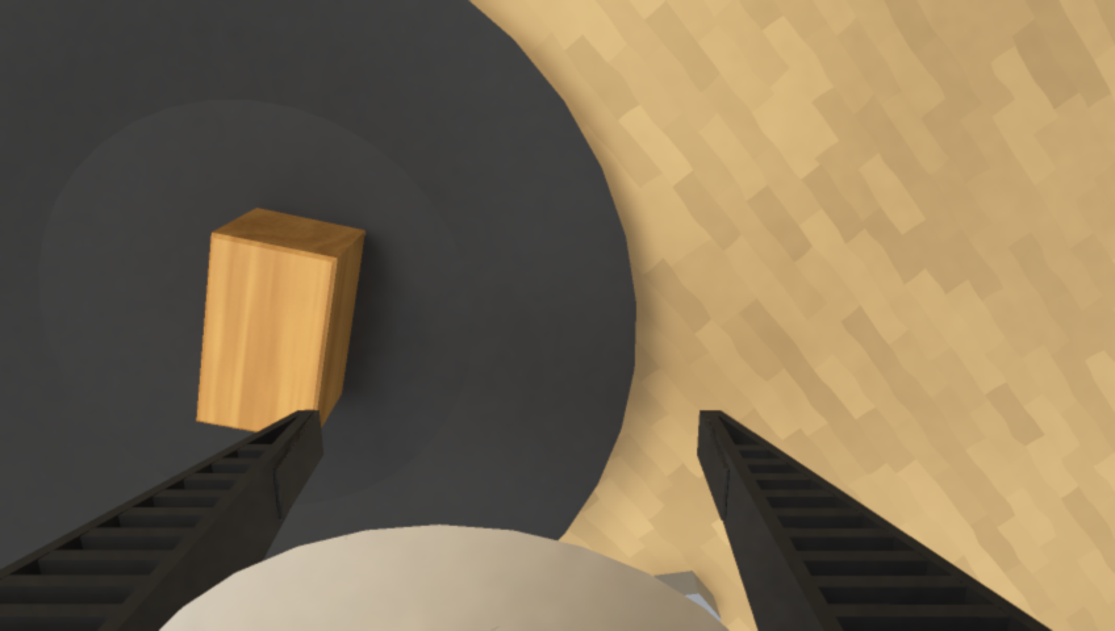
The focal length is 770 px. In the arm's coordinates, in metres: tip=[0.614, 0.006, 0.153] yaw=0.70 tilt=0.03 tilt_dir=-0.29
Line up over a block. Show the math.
Block: at (276, 318)
Going straight down, the gripper lands at: (520, 301)
Gap right in the picture ≈ -0.068 m
Gap up in the picture ≈ 0.005 m (measured parallel to the ground, though from here the point appears below the landing spot)
Picture right, in the arm's axes = (cos(yaw), sin(yaw)) = (cos(0.70), sin(0.70)) = (0.765, 0.644)
Picture up, in the arm's axes = (-sin(yaw), cos(yaw)) = (-0.644, 0.765)
Move = gap right · picture right + gap up · picture up = -0.068 · (0.765, 0.644) + 0.005 · (-0.644, 0.765) = (-0.055, -0.040) m
Target = tip + move = (0.614, 0.006) + (-0.055, -0.040) = (0.559, -0.034) m
Length of the move = √((-0.055)² + (-0.040)²) = 0.068 m
Lined up before the move (within 0.02 m)? 0.068 ≥ 0.02, so no
